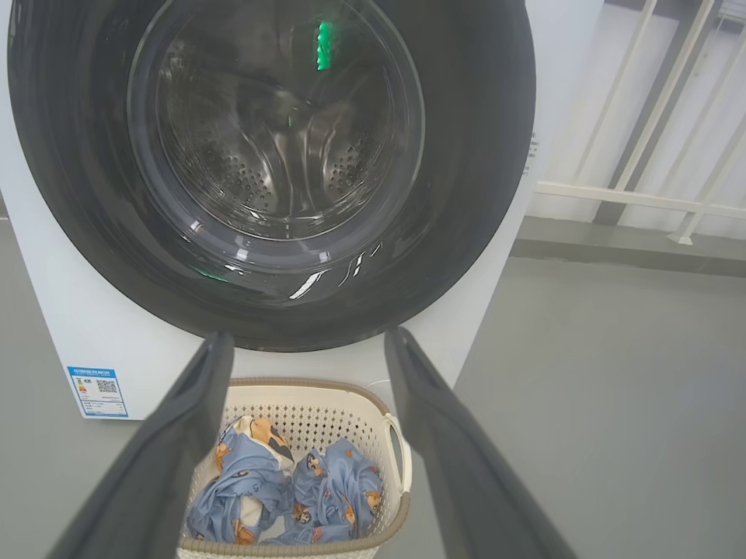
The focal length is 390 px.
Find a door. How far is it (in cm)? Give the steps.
Location: (475, 195)
Endpoints: (33, 176), (521, 176)
Span in the image = 521 - 33 = 488 px
True span ≈ 46.6 cm
Distance from the camera = focal length · true span / span in the image = 390 · 46.6 / 488 = 37.2 cm
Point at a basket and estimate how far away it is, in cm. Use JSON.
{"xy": [320, 388], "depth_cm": 56.2}
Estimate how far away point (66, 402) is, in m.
0.645
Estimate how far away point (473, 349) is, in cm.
85.6
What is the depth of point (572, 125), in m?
1.185
